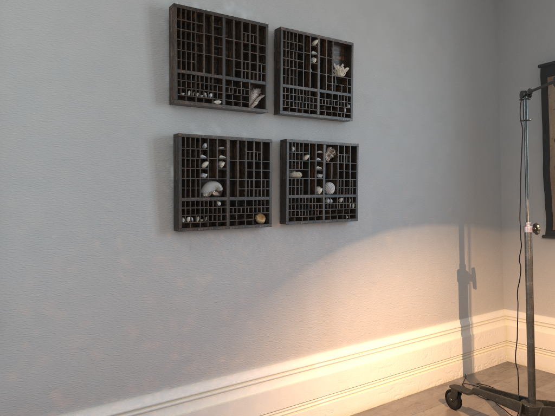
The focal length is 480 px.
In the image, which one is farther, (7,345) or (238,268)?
(238,268)

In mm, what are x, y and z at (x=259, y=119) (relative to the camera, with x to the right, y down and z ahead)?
(-88, -412, 2317)

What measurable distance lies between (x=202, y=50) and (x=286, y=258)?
1.05 meters

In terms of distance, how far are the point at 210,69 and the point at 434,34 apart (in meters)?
1.65

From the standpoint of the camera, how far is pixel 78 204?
6.10 feet

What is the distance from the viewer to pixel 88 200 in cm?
188

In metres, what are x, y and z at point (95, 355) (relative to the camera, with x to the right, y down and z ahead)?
(-0.71, 0.59, 1.89)

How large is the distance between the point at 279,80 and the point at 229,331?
1206mm

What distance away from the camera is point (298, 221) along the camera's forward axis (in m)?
2.37

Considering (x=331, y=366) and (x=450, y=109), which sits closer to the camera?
(x=331, y=366)

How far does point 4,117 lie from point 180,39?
750mm

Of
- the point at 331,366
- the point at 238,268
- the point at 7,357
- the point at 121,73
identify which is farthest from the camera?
the point at 331,366

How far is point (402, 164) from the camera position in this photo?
2867 mm

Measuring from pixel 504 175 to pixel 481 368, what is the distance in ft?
4.39

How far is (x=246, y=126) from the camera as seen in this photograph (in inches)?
89.7

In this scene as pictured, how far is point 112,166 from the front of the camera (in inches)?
76.1

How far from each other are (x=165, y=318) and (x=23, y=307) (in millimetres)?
546

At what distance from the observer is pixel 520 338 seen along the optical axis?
3.28 m

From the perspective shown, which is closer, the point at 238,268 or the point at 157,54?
the point at 157,54

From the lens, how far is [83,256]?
1.87 m

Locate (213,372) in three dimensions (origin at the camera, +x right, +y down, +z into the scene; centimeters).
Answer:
(-29, 76, 217)

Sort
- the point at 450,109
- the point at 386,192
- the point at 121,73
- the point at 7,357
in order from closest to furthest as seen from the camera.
the point at 7,357 → the point at 121,73 → the point at 386,192 → the point at 450,109

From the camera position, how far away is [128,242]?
1964 millimetres
